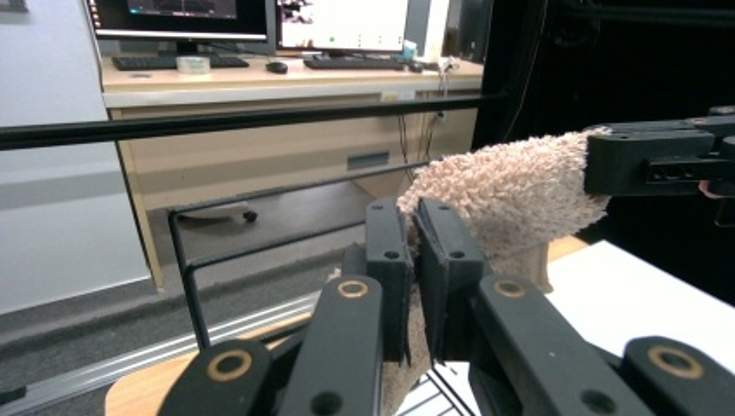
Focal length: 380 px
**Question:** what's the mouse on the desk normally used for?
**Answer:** moving a computer's cursor

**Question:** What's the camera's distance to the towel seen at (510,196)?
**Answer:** Approximately 14.0 centimetres

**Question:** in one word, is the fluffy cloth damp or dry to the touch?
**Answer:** unknown

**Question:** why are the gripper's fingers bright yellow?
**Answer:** they're black, not yellow

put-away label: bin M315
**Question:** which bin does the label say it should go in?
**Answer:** the label says it should go in bin M315.

